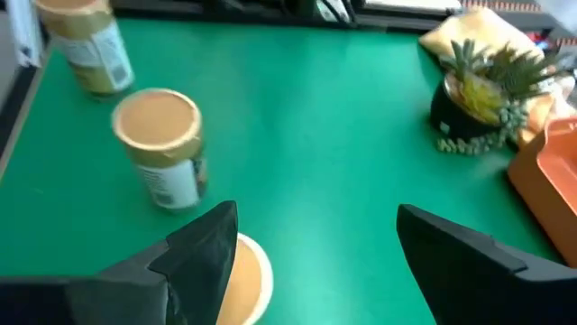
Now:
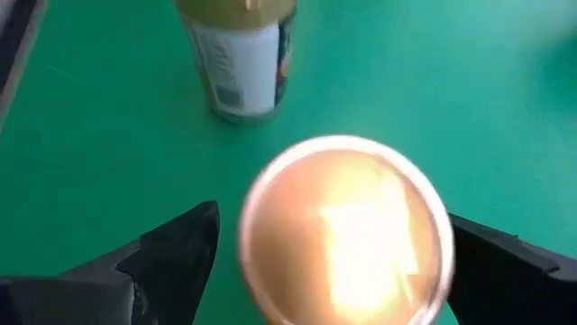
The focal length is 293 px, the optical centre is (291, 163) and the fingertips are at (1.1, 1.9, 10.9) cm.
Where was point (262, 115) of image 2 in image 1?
[190, 205]
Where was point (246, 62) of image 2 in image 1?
[172, 180]
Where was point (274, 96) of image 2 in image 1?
[197, 194]
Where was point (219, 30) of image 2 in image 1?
[152, 167]
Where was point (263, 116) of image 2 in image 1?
[191, 206]
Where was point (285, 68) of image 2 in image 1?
[202, 176]
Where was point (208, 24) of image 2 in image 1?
[145, 165]
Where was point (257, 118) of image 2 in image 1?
[187, 208]
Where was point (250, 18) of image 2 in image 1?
[169, 160]
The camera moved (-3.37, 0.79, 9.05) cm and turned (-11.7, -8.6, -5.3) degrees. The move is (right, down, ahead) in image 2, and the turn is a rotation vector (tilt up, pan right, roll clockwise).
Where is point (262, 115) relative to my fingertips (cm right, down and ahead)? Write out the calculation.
Match in image 1: (190, 205)
Lens distortion: small
Without the rotation = (190, 205) rotated by (11.7, 8.6, 5.3) degrees = (237, 137)
Disparity in x = 237 − 262 = -25 px
Pixels from centre = 237 − 291 = -54 px
Depth = (focal length × move right − pixels from centre × move ahead) / disparity = (293 × (-3.37) − (-54) × 9.05) / (-25) = (-987.41 − (-488.7)) / (-25) = -498.71 / (-25) = 19.9 cm
Right of the camera = (x − centre x) × depth / focal length = (262 − 291) × 19.9 / 293 = -2.0 cm
Down from the camera = (y − centre y) × depth / focal length = (115 − 163) × 19.9 / 293 = -3.3 cm
From the fingertips = (right, down, depth) − fingertips = (-2.0, -3.3, 19.9) − (1.1, 1.9, 10.9) = (-3.1, -5.2, 9.0) cm
Between the fingers? no
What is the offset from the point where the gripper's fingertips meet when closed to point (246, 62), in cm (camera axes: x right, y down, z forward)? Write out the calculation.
Match in image 1: (172, 180)
Lens distortion: small
Without the rotation = (172, 180) rotated by (11.7, 8.6, 5.3) degrees = (221, 112)
Disparity in y = 112 − 62 = 50 px
Pixels from centre = 112 − 163 = -51 px
Depth = (focal length × move down − pixels from centre × move ahead) / disparity = (293 × 0.79 − (-51) × 9.05) / 50 = (231.47 − (-461.55)) / 50 = 693.02 / 50 = 13.9 cm
Right of the camera = (x − centre x) × depth / focal length = (246 − 291) × 13.9 / 293 = -2.1 cm
Down from the camera = (y − centre y) × depth / focal length = (62 − 163) × 13.9 / 293 = -4.8 cm
From the fingertips = (right, down, depth) − fingertips = (-2.1, -4.8, 13.9) − (1.1, 1.9, 10.9) = (-3.2, -6.7, 3.0) cm
Between the fingers? no
